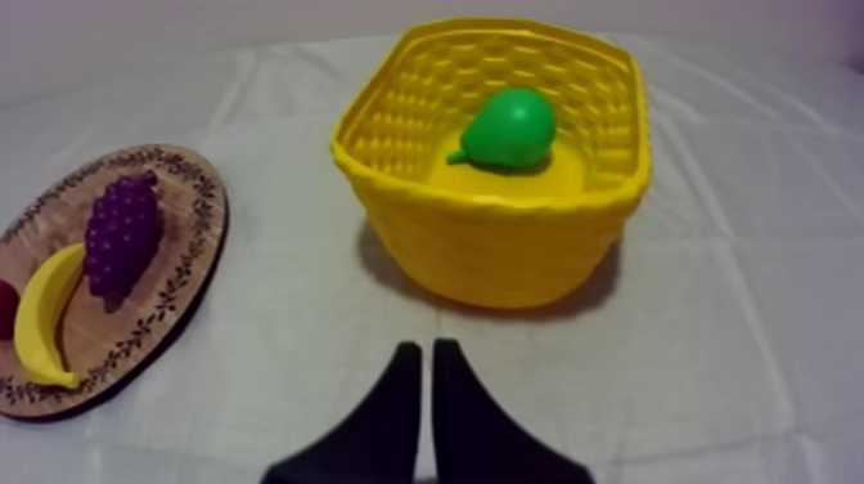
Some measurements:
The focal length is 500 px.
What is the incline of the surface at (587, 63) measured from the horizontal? around 84 degrees
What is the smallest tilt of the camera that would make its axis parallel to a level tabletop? around 48 degrees
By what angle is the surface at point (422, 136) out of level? around 75 degrees
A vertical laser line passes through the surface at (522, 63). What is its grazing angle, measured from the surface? around 6 degrees
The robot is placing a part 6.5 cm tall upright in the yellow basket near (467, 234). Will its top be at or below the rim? yes
